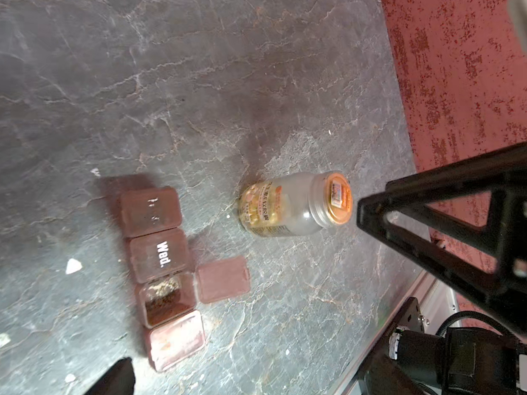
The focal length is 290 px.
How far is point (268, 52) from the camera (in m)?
0.322
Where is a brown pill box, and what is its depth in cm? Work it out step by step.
Location: (149, 208)
Edges: (119, 216), (178, 203)
Size in pixels = √((178 - 119)² + (216 - 203)²) = 60 px
True size ≈ 4.0 cm
Distance = focal length × true size / size in pixels = 290 × 4.0 / 60 = 19.3 cm
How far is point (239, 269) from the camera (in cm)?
21.6
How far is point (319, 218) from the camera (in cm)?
20.8
